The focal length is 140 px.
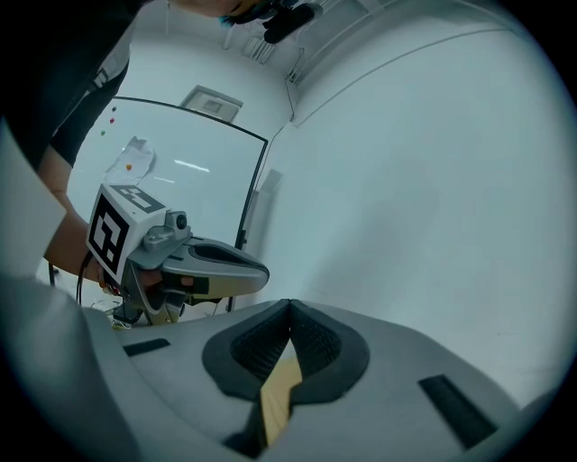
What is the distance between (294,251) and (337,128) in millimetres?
660

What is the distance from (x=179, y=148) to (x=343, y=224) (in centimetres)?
84.0

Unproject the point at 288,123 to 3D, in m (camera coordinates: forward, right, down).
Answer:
(1.021, -0.020, -0.958)

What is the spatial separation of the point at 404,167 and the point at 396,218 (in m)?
0.157

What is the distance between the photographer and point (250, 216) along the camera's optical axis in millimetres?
993

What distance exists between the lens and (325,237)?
1.637 ft

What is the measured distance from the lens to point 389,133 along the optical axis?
1.131 ft

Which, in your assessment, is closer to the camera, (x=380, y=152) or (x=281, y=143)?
(x=380, y=152)

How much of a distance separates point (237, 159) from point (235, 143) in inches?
4.06

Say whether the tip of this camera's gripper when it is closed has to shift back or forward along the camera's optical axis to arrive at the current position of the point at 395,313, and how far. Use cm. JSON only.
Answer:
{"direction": "forward", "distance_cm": 14.1}

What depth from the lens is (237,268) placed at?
0.134m

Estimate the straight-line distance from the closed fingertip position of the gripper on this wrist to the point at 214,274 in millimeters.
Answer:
66

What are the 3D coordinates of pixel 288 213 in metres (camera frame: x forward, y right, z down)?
(0.774, -0.013, -0.103)

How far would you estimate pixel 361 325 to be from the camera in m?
0.064

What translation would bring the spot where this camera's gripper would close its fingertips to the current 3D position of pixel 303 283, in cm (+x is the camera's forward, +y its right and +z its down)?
(43.0, 6.1, 16.2)

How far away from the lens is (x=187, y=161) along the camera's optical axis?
544 millimetres

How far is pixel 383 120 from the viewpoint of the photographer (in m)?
0.366

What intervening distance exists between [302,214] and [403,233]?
44.4 centimetres

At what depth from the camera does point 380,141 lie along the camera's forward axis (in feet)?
1.233

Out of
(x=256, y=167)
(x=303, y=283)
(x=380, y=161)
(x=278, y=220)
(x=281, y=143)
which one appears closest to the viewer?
(x=380, y=161)

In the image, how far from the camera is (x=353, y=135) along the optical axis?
0.481 m

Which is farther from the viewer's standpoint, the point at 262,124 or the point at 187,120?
the point at 262,124

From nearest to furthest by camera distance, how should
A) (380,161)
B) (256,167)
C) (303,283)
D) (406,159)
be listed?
(406,159) → (380,161) → (303,283) → (256,167)

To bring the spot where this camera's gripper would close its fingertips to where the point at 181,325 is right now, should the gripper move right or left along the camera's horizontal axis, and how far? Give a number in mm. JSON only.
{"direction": "left", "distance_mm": 56}

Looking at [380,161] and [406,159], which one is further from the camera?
[380,161]

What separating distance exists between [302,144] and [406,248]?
0.876 m

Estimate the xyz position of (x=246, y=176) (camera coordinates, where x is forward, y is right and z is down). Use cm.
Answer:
(70.3, -24.1, -30.3)
